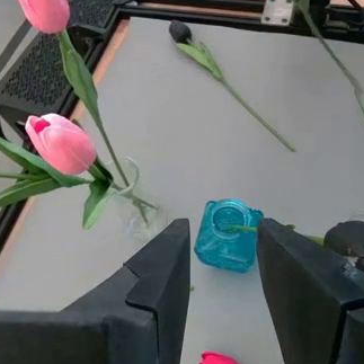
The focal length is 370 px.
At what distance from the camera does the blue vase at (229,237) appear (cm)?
About 36.8 cm from the camera.
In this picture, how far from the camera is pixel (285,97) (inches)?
23.1 in.
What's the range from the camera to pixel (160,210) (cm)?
Its depth is about 52.5 cm.
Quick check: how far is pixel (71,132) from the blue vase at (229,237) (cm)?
That's roughly 21.3 cm.
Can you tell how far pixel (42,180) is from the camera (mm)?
Roughly 311 mm from the viewpoint.
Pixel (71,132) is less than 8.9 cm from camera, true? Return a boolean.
false
